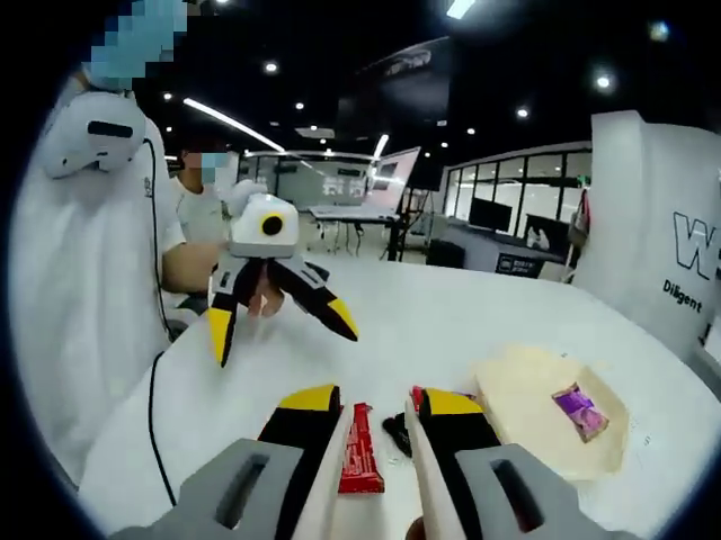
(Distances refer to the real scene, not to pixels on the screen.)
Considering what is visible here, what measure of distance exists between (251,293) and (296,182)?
5.622 metres

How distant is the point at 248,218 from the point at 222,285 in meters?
0.073

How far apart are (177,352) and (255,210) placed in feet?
0.652

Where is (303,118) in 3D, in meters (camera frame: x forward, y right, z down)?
(3.859, -1.450, -3.323)

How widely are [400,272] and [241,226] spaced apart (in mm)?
460

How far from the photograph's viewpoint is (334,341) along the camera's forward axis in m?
0.299

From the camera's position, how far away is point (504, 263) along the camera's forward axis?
2.002m

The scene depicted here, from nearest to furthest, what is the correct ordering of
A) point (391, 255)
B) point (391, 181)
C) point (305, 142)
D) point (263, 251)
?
point (263, 251) < point (391, 181) < point (391, 255) < point (305, 142)

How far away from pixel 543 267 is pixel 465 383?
92.58 inches

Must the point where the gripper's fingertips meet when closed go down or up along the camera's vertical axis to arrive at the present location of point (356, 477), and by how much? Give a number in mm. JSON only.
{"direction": "down", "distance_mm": 77}

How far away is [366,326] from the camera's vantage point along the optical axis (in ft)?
1.134

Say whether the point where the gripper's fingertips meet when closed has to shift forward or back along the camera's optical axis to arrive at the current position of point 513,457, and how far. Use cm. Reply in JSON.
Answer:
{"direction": "back", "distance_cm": 8.0}

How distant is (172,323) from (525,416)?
0.637 m

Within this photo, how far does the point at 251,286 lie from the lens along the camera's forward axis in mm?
266

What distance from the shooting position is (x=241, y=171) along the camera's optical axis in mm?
4742

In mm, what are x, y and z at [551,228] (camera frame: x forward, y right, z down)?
(2512, 2368, -714)

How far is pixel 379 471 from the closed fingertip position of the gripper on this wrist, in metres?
0.087

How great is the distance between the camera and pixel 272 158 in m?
4.799

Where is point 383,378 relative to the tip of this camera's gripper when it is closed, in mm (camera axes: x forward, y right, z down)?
(117, -2, 50)

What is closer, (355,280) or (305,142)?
(355,280)

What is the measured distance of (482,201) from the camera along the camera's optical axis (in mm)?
2647

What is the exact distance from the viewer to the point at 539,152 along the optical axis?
3.088 meters

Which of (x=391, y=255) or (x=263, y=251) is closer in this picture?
(x=263, y=251)

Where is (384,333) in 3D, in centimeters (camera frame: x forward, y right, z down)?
(33.4, 1.4, 7.3)

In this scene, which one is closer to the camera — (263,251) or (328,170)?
(263,251)

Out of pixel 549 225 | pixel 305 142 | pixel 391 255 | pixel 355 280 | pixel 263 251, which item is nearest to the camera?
pixel 263 251

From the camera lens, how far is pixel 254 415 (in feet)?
0.544
